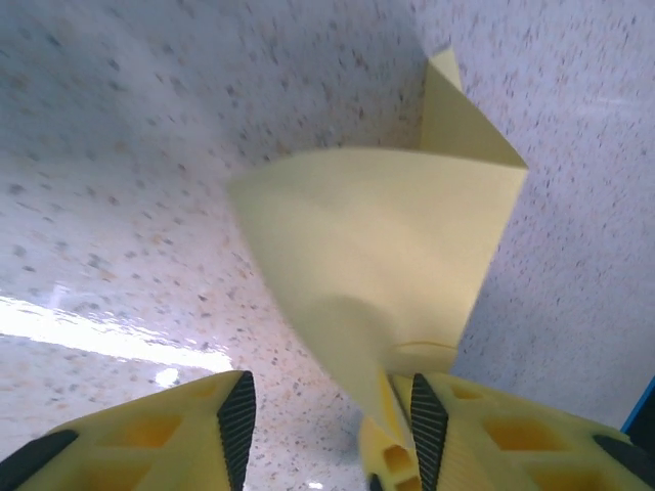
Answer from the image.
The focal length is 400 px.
Question: up or down, end-effector frame, gripper line to the yellow paper near x=374, y=240, how far
In cm, please.
Answer: 1.2 up

Question: how far left or right do the fingers have to go to be in line with the yellow paper near x=374, y=240
In cm, please.
Answer: 1.4 right

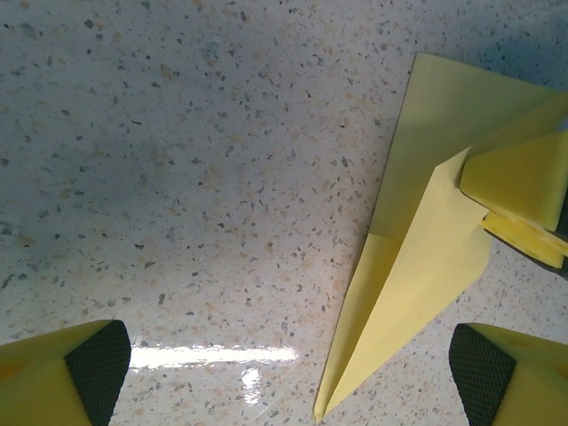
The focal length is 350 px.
Question: how far left or right do the fingers have to go to be in line with the paper near x=427, y=244
In cm, please.
Answer: 6.5 right

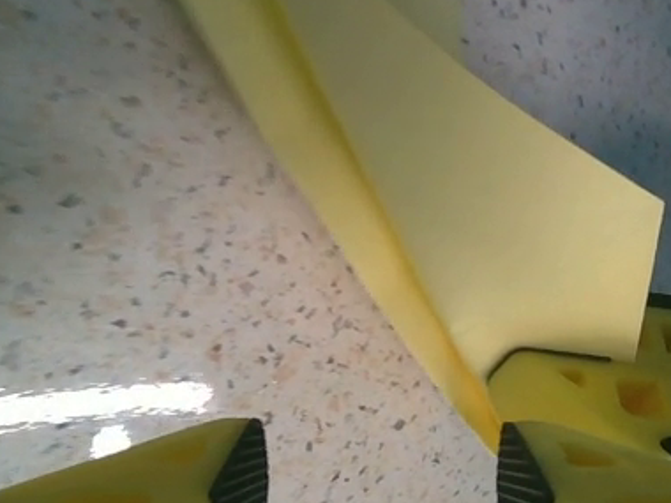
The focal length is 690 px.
Question: how far left or right do the fingers have to go to be in line with the paper near x=488, y=233
In cm, please.
Answer: 2.1 right

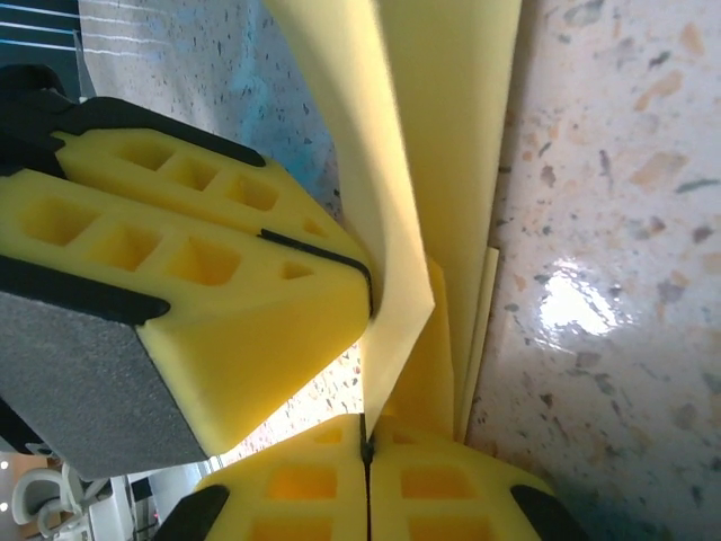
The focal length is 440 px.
Question: how far left or right do the fingers have to go to be in line with the yellow paper near x=334, y=38
In cm, please.
Answer: 0.6 left

